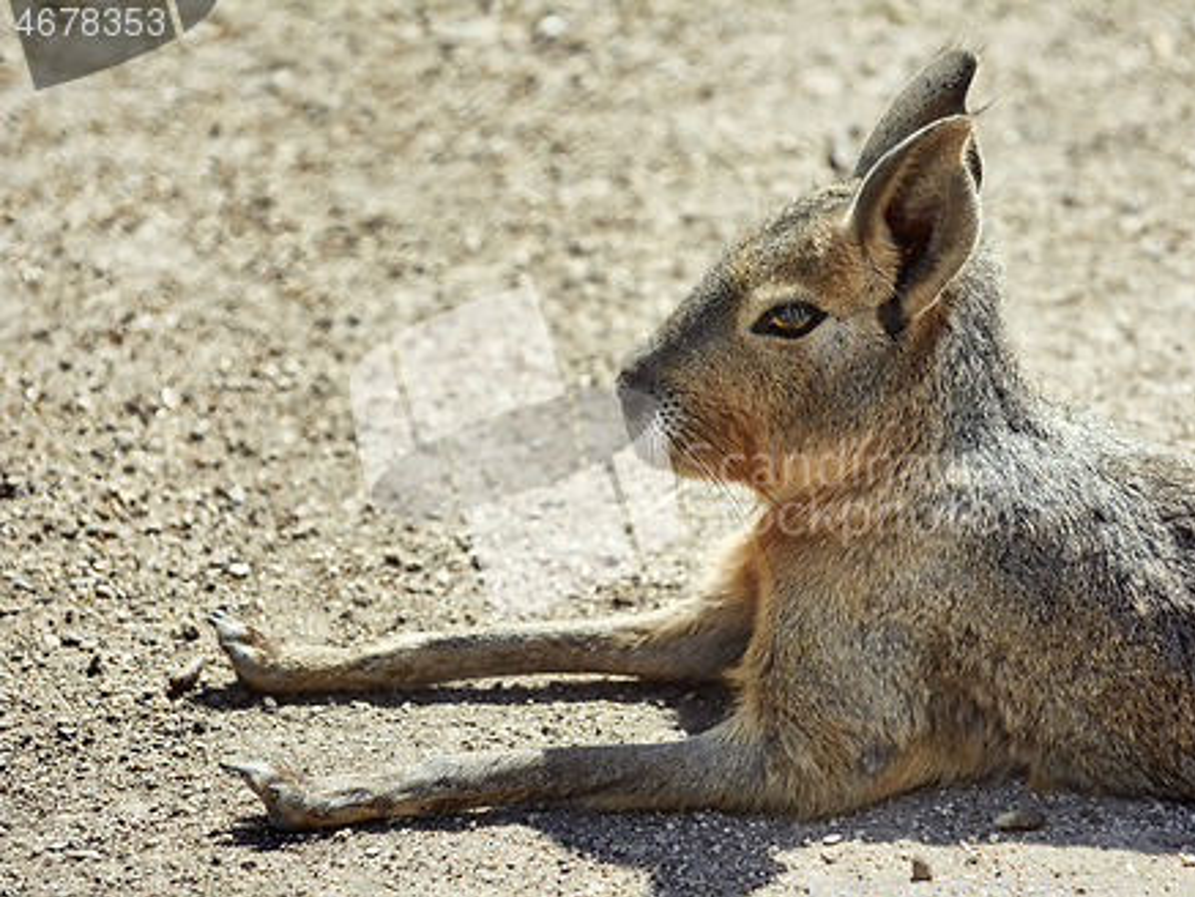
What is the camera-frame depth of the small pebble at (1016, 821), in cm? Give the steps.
Edge pixels: (993, 819), (1046, 819)
Real size parallel to the image plane ≈ 17.3 cm
Apparent size = 1046 − 993 = 53 px
Focal length ≈ 1380 px
Depth = focal length × real size / apparent size = 1380 × 17.3 / 53 = 450.5 cm
